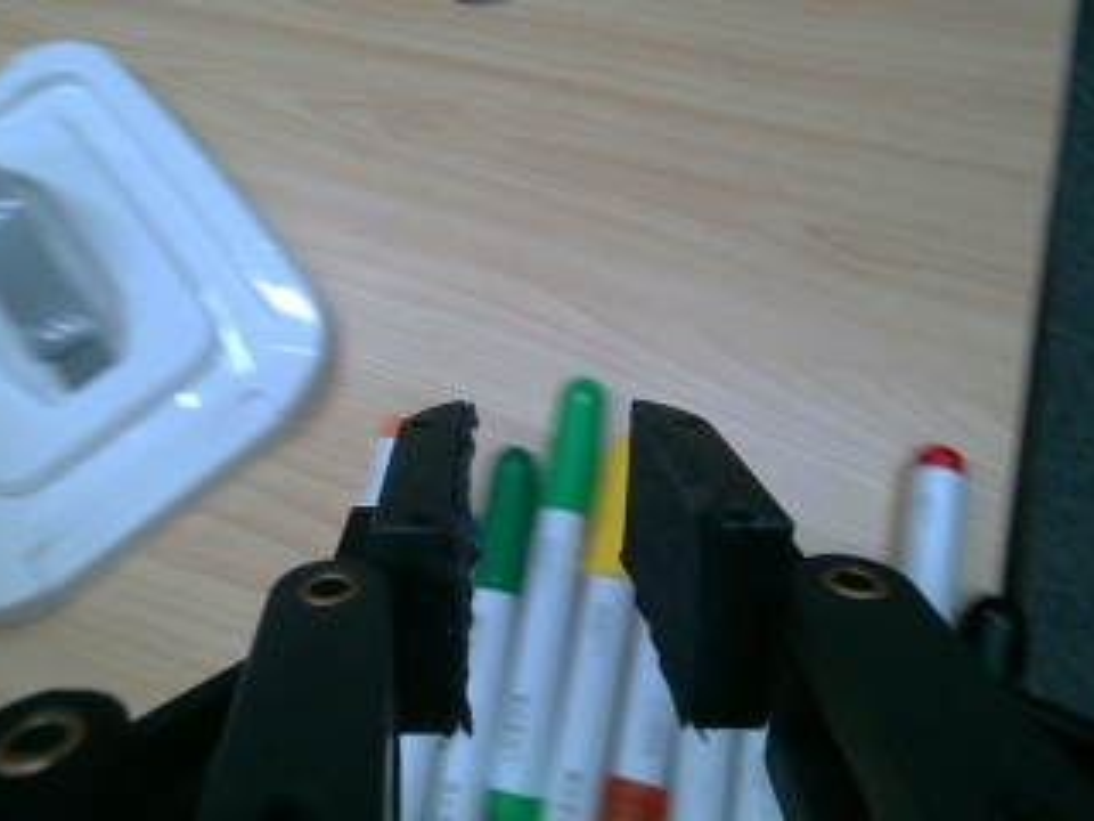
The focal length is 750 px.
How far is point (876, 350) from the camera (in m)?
0.255
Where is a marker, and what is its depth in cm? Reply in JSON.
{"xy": [531, 685], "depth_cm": 21.1}
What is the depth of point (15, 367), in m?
0.276
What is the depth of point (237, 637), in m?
0.238
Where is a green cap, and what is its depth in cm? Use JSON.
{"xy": [511, 490], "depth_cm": 23.5}
